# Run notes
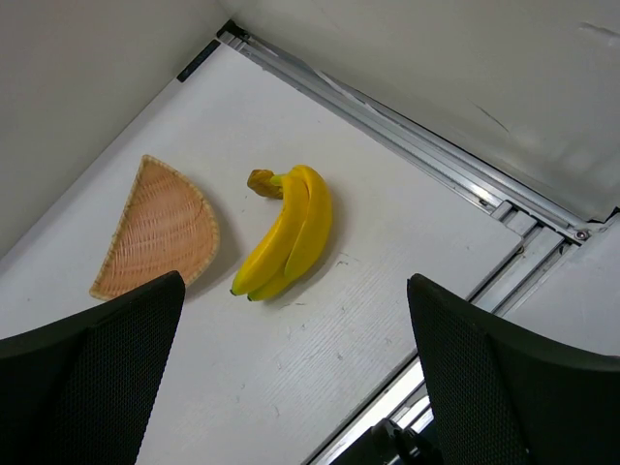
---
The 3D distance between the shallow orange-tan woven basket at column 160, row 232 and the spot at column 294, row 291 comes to 250 mm.
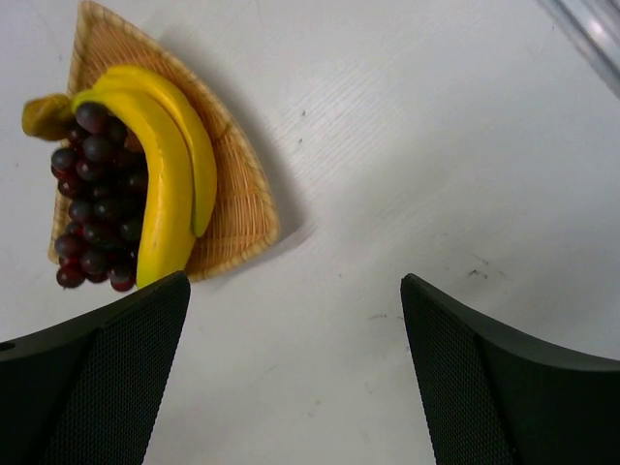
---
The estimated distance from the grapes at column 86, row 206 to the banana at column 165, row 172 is 75 mm.
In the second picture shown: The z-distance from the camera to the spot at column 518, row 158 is 275 mm.
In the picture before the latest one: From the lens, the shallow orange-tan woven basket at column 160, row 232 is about 576 mm away.
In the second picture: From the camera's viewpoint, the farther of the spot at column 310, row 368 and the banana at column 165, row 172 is the spot at column 310, row 368.
